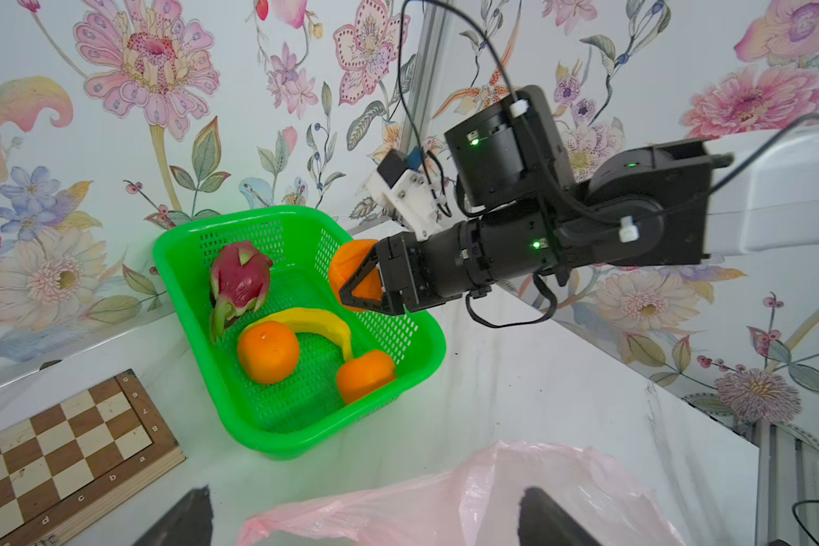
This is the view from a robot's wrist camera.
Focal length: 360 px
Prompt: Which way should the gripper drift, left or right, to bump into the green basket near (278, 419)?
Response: Left

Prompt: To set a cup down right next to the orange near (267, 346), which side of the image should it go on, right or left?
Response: Left

